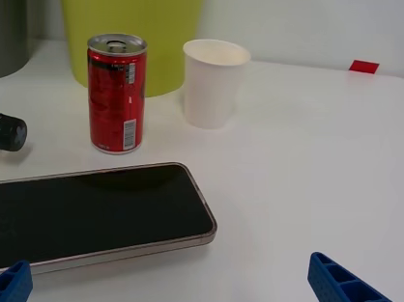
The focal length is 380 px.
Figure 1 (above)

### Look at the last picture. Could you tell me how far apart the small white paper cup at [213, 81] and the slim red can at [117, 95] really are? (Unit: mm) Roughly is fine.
108

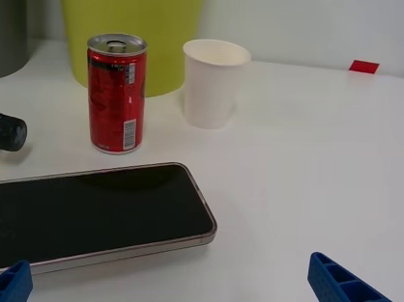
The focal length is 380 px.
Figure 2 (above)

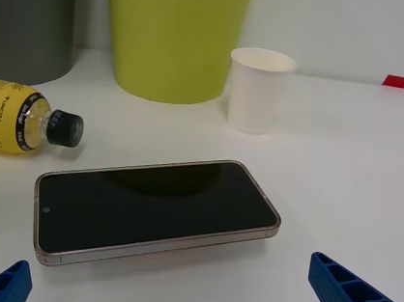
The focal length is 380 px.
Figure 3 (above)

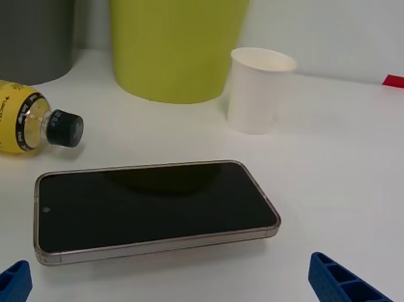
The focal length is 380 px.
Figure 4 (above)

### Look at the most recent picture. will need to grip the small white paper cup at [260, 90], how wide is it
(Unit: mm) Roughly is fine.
60

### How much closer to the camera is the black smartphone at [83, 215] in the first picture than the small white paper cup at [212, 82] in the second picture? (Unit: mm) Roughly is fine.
134

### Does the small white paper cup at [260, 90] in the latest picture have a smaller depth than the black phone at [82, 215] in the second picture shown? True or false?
false

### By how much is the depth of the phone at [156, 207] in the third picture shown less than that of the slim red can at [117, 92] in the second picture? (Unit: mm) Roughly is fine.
71

